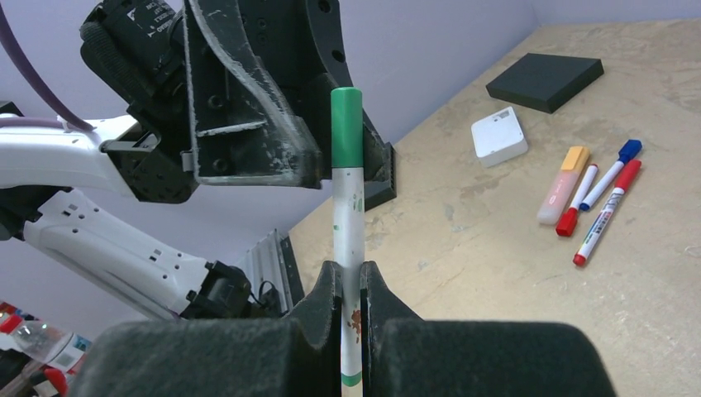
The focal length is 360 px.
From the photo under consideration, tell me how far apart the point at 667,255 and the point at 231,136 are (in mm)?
372

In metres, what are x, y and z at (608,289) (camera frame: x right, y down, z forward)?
(0.229, 0.078, 0.324)

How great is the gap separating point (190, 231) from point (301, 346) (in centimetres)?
79.4

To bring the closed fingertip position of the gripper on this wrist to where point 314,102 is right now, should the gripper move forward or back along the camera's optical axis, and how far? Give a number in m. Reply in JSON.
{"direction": "forward", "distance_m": 0.023}

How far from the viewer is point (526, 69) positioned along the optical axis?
2.014ft

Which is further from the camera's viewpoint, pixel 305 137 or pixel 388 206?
pixel 388 206

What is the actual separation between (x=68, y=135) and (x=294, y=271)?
42.2cm

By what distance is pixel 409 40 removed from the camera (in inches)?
28.01

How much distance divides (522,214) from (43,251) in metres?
0.569

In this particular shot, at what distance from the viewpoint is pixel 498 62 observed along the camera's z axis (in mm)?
751

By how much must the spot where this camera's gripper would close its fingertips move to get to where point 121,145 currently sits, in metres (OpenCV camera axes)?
(-0.188, -0.072, 0.138)

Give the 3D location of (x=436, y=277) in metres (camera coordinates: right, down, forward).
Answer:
(0.100, 0.093, 0.451)

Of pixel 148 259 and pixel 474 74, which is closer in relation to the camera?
pixel 148 259

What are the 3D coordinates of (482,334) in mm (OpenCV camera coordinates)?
(12, 12, 33)

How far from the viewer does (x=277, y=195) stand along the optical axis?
0.770 meters

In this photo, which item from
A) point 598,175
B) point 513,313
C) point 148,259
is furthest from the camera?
point 148,259

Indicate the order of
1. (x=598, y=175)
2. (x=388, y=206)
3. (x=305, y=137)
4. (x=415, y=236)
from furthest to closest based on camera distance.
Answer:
(x=388, y=206) → (x=415, y=236) → (x=598, y=175) → (x=305, y=137)

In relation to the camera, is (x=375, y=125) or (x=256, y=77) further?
(x=375, y=125)

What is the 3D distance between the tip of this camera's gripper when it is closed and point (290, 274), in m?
0.538

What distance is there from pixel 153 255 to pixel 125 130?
204mm

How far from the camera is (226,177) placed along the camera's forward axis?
163 mm

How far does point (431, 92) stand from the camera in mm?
766

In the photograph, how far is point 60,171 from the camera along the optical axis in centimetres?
32.4

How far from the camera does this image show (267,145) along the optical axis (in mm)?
142

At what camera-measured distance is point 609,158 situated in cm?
42.0

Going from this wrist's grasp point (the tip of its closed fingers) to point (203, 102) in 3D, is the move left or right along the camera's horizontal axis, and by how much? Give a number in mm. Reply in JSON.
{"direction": "left", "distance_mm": 69}

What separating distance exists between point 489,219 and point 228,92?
38.3 cm
